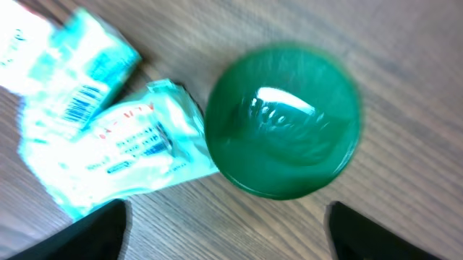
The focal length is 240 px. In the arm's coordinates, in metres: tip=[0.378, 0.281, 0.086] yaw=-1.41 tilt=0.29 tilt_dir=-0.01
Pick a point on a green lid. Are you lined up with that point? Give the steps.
Green lid: at (283, 116)
Spot straight below the gripper: (223, 157)
Error right in the image ≈ 0.022 m
Error up in the image ≈ 0.040 m
Image right, in the arm's axes = (cos(yaw), sin(yaw)) = (cos(-1.41), sin(-1.41)) = (0.160, -0.987)
Image up, in the arm's axes = (-sin(yaw), cos(yaw)) = (0.987, 0.160)
Move = error right * image right + error up * image up = 0.022 * (0.160, -0.987) + 0.040 * (0.987, 0.160) = (0.043, -0.015) m
New position = tip + move = (0.378, 0.281) + (0.043, -0.015) = (0.421, 0.266) m
Distance to move = sqrt(0.043^2 + (-0.015)^2) = 0.046 m
Lined up (within 0.02 m)? 0.046 >= 0.02, so no
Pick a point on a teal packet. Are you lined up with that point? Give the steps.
Teal packet: at (81, 71)
Spot straight below the gripper: (223, 157)
Error right in the image ≈ -0.083 m
Error up in the image ≈ 0.062 m
Image right, in the arm's axes = (cos(yaw), sin(yaw)) = (cos(-1.41), sin(-1.41)) = (0.160, -0.987)
Image up, in the arm's axes = (-sin(yaw), cos(yaw)) = (0.987, 0.160)
Move = error right * image right + error up * image up = -0.083 * (0.160, -0.987) + 0.062 * (0.987, 0.160) = (0.048, 0.092) m
New position = tip + move = (0.378, 0.281) + (0.048, 0.092) = (0.426, 0.373) m
Distance to move = sqrt(0.048^2 + 0.092^2) = 0.104 m
Lined up (within 0.02 m)? 0.104 >= 0.02, so no
